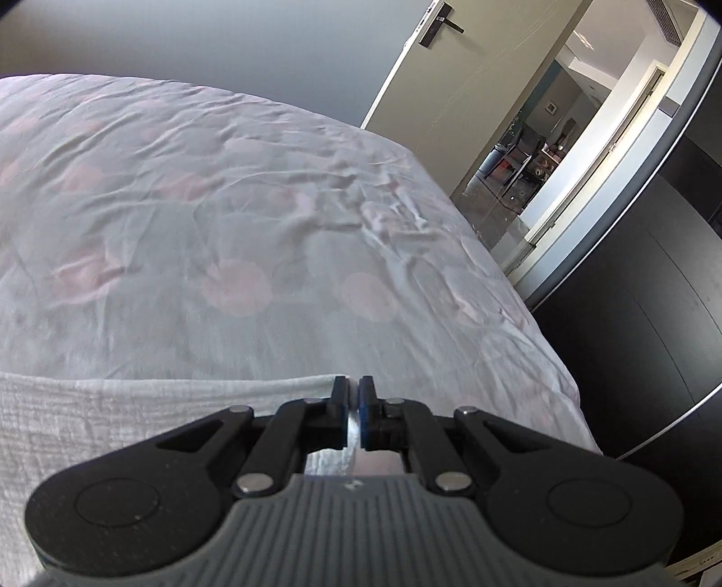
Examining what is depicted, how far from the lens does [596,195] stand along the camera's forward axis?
45.17 inches

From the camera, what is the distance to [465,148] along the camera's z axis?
5.692 ft

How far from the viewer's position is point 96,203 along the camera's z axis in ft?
0.94

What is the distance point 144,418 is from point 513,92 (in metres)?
2.08

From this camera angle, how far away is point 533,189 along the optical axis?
343.6 cm

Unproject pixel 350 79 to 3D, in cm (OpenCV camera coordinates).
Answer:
(-2.6, -105.0, 132.8)

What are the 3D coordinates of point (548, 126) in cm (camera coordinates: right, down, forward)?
(344.1, -318.0, 472.1)

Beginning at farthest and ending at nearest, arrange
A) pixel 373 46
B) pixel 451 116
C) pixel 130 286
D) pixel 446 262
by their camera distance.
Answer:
1. pixel 451 116
2. pixel 373 46
3. pixel 446 262
4. pixel 130 286

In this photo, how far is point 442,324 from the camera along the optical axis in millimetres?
417

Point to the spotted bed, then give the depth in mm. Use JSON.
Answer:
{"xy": [225, 225], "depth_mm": 356}

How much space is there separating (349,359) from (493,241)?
2.98m

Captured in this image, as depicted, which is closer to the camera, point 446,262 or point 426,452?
point 426,452

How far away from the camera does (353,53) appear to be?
1.23m

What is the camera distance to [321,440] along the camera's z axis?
0.09 meters

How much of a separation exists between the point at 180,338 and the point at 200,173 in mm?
270

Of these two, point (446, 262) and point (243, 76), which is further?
point (243, 76)

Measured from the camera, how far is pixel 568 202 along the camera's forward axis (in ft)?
7.08

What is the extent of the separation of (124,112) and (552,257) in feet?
5.34
